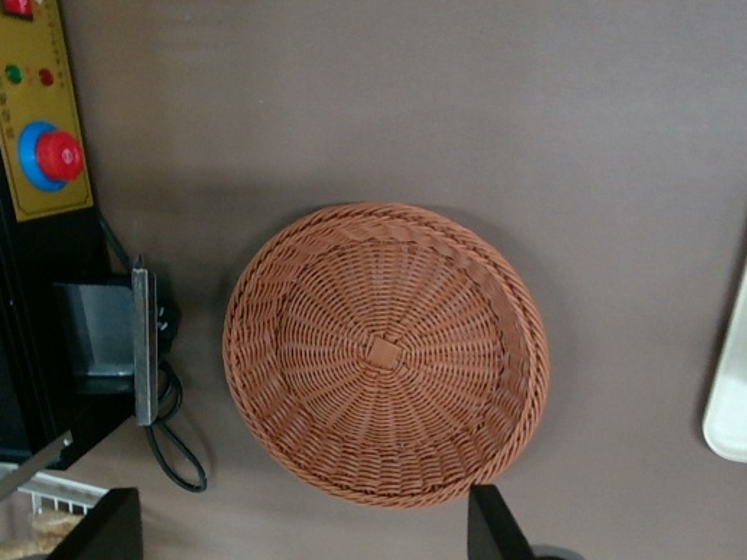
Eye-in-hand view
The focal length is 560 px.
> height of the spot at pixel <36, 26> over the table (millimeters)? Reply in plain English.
Its height is 47 mm.
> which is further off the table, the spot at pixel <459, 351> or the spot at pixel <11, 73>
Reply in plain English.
It's the spot at pixel <11, 73>.
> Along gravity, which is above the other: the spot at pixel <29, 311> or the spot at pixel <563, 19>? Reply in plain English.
It's the spot at pixel <29, 311>.
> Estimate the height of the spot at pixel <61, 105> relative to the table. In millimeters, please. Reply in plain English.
It's 35 mm up.
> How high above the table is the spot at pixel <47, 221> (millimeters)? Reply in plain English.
It's 79 mm up.
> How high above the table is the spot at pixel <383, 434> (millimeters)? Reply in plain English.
Its height is 15 mm.
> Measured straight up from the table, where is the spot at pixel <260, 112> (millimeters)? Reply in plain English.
Its height is 0 mm.
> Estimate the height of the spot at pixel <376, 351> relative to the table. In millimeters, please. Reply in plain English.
Its height is 16 mm.
